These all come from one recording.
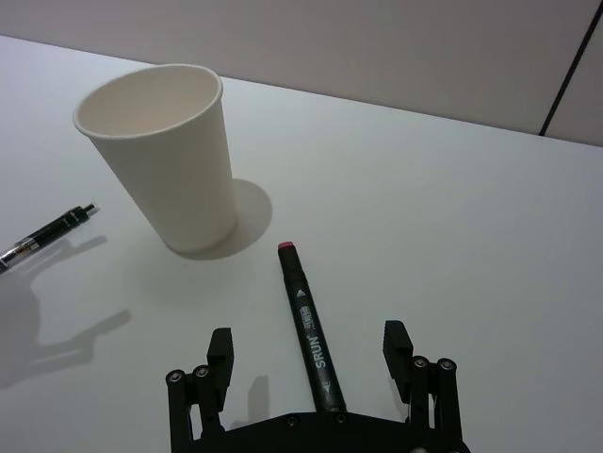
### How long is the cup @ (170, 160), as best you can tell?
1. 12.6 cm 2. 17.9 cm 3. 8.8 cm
1. 12.6 cm

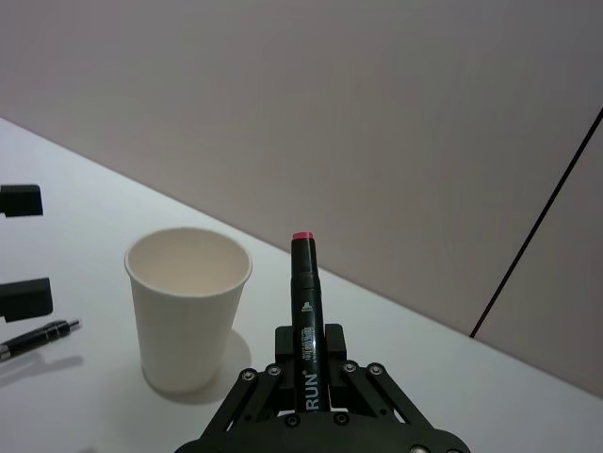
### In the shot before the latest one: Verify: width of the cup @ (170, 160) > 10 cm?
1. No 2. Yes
1. No

